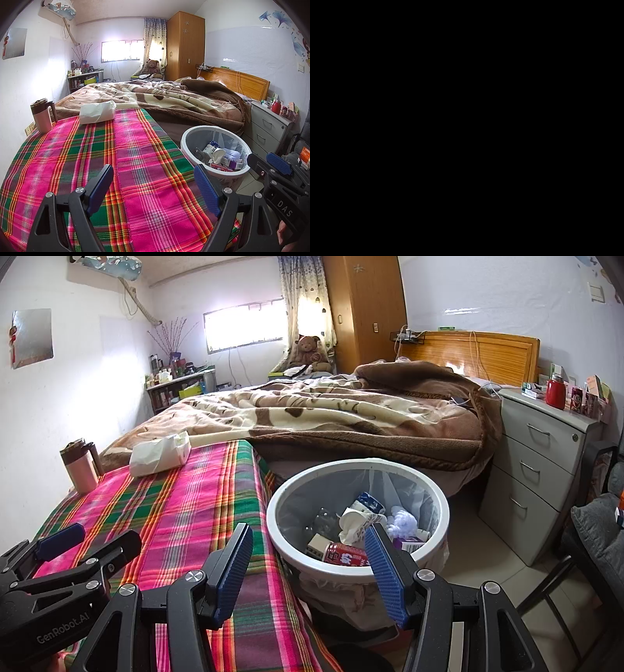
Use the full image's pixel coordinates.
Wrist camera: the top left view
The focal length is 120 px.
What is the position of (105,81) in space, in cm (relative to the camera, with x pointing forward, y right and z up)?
(231.4, -106.9, 116.8)

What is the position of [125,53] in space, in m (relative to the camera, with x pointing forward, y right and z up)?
(2.161, -0.608, 1.780)

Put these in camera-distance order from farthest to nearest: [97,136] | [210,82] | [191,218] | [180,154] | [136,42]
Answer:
[136,42] → [210,82] → [97,136] → [180,154] → [191,218]

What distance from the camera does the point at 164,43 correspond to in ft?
6.81

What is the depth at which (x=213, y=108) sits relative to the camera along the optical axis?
744 mm

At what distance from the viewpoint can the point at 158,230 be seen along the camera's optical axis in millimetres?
132

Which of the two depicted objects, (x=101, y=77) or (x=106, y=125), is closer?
(x=106, y=125)

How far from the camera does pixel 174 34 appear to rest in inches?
66.34

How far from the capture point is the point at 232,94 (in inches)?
36.72

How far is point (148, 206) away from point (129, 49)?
2.84 metres

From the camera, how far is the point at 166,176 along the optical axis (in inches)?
8.94

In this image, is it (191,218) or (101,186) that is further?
(191,218)

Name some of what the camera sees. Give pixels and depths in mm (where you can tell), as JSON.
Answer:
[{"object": "crumpled white paper cup", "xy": [218, 155], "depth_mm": 299}, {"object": "plaid tablecloth", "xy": [135, 155], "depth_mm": 278}, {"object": "brown blanket", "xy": [164, 97], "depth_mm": 789}, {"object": "white round trash bin", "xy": [183, 147], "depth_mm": 305}, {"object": "white tissue pack", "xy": [97, 112], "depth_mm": 390}, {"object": "pink lidded mug", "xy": [42, 116]}]

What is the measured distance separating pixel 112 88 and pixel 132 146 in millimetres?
1076

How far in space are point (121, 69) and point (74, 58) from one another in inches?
46.17

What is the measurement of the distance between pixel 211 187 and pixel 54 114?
525 millimetres

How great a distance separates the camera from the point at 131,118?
1.478 feet

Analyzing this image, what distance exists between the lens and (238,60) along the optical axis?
42.69 inches
